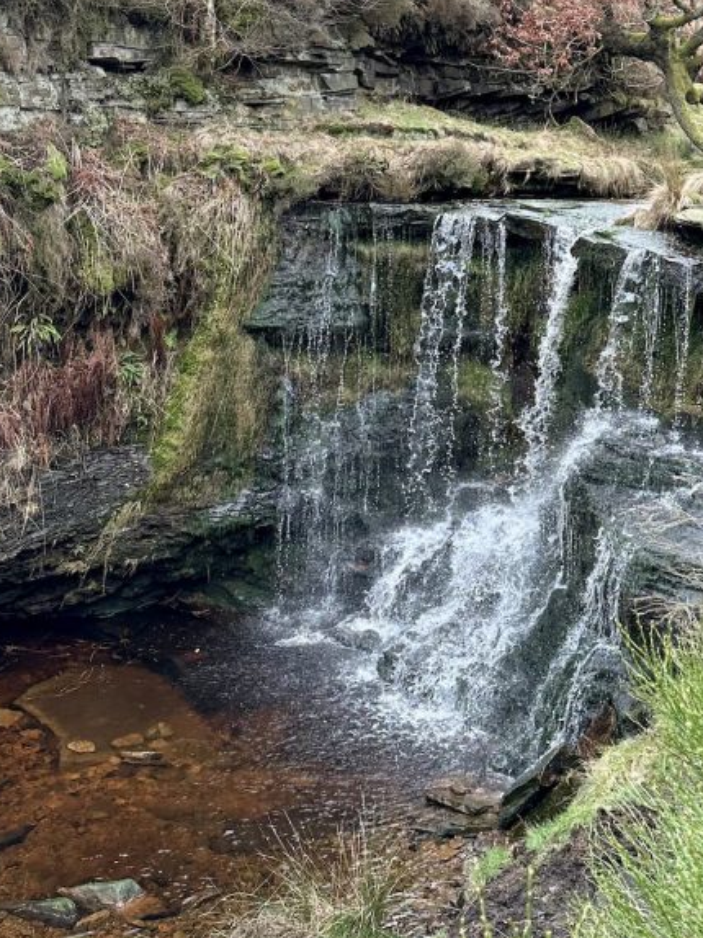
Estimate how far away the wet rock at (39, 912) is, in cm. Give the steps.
Edges: (13, 904), (79, 920)
Real span ≈ 35.0 cm
Apparent span = √((79 − 13)² + (920 − 904)²) = 68 px
Focal length ≈ 910 px
Depth = focal length × real span ÷ apparent span = 910 × 35.0 ÷ 68 = 468.4 cm
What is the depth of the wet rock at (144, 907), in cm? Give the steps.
Edges: (121, 917), (169, 901)
Real span ≈ 25.8 cm
Apparent span = √((169 − 121)² + (917 − 901)²) = 51 px
Depth = focal length × real span ÷ apparent span = 910 × 25.8 ÷ 51 = 460.4 cm
